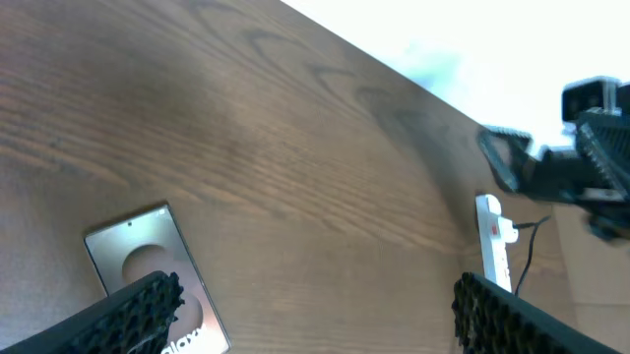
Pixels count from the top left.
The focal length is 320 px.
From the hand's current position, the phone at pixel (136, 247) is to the left.
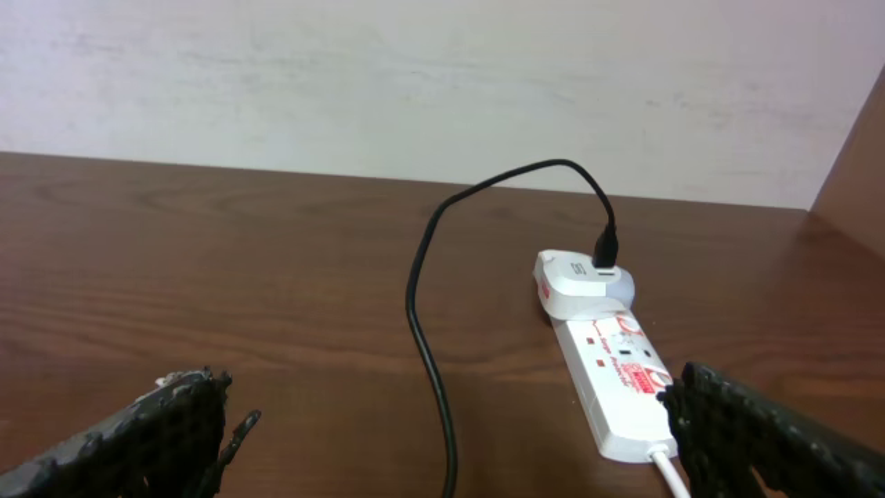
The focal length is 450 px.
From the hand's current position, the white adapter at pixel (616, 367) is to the right.
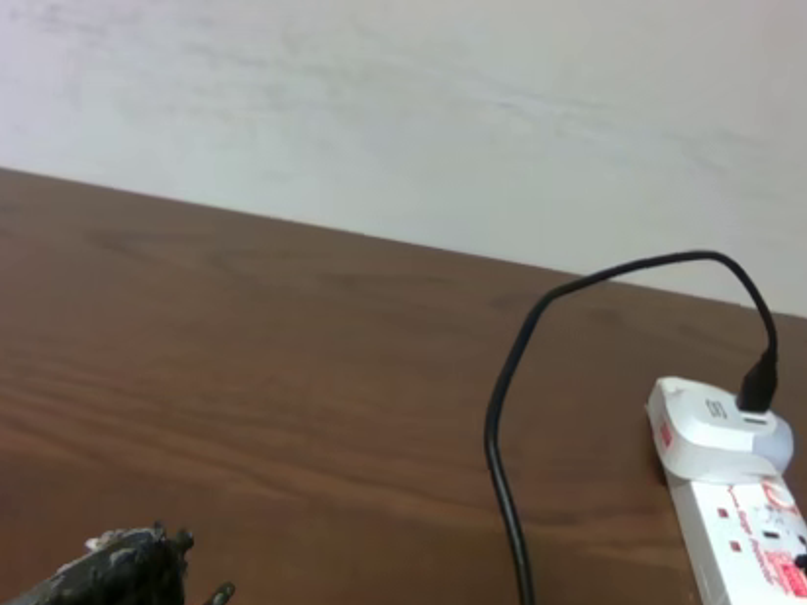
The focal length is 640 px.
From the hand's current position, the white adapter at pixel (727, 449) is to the right.
